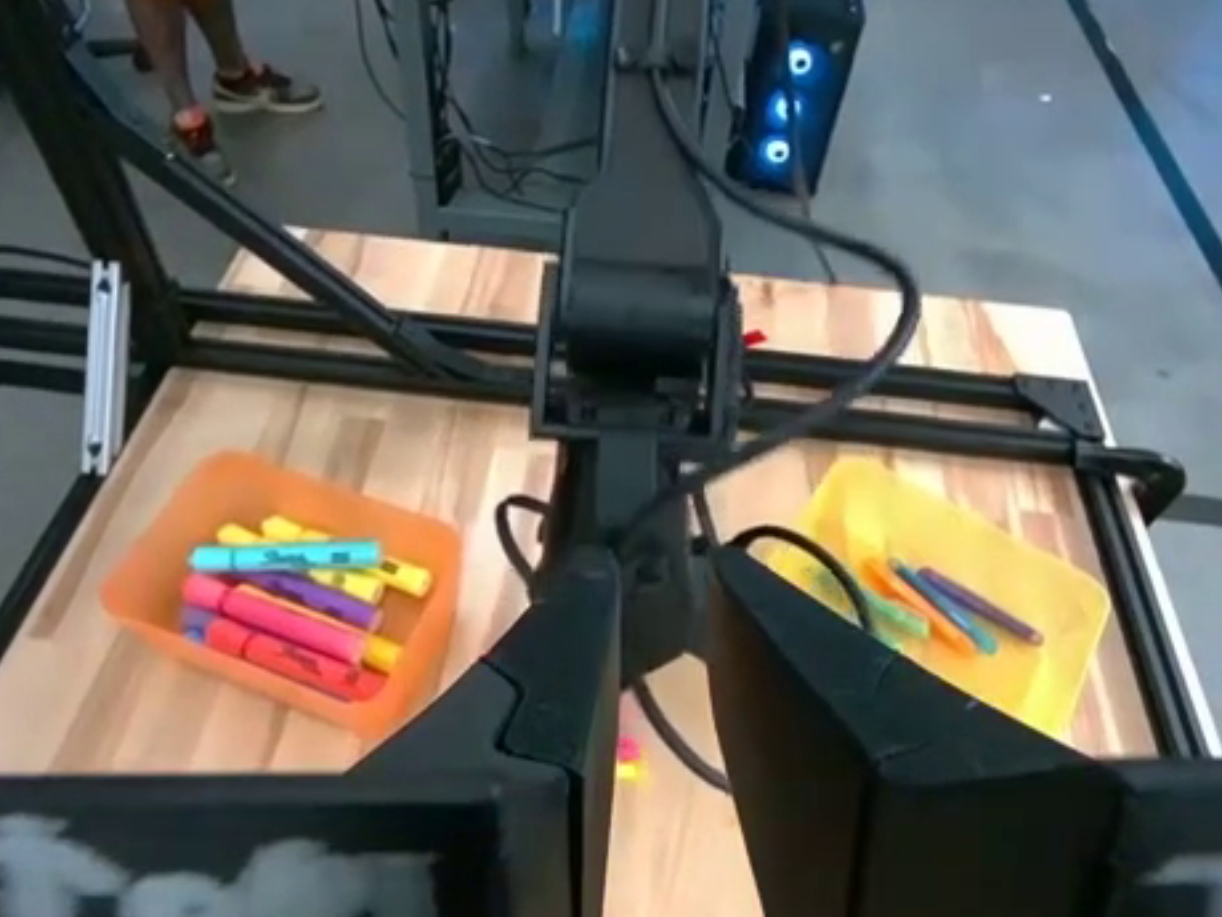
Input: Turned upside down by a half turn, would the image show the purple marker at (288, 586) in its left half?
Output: no
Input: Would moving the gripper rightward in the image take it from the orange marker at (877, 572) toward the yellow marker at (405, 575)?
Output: no
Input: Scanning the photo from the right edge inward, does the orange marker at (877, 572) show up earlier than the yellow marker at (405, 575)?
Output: yes
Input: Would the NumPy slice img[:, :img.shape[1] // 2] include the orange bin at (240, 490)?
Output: yes
